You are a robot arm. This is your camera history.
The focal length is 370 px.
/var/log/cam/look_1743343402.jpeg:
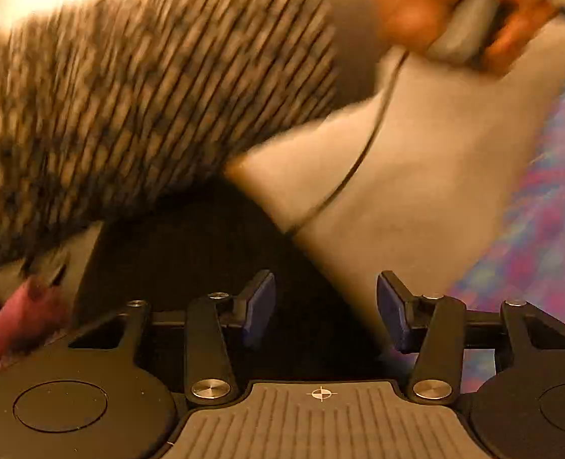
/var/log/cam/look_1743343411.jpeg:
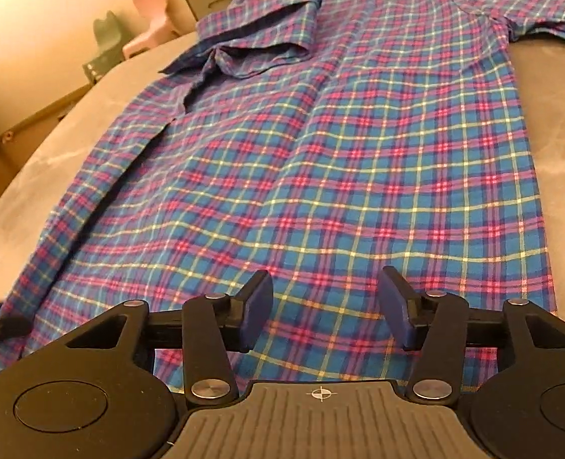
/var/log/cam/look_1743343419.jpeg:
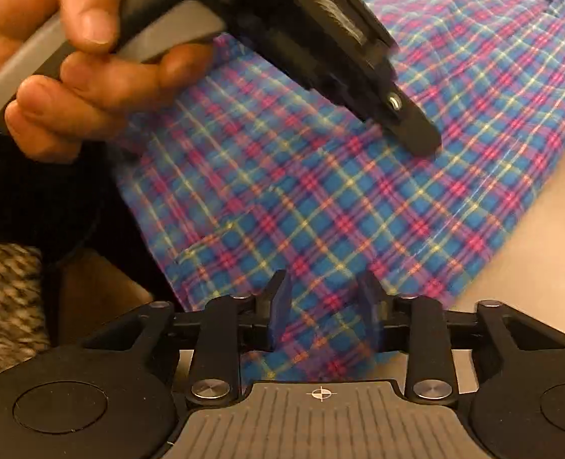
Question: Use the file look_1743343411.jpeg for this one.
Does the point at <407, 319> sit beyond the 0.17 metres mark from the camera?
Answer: nope

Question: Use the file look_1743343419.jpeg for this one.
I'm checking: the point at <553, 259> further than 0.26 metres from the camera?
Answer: nope

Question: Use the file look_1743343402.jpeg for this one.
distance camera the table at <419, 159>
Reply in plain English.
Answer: Looks like 0.282 metres.

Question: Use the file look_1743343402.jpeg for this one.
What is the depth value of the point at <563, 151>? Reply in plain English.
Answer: The point at <563, 151> sits about 0.201 metres away.

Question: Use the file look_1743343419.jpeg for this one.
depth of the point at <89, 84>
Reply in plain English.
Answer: Roughly 0.126 metres from the viewpoint.

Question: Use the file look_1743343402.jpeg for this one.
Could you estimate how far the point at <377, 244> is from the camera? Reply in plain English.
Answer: The camera is 0.253 metres from the point at <377, 244>.

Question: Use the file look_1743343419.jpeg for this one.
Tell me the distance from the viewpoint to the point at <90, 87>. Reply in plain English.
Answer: 0.127 metres from the camera.

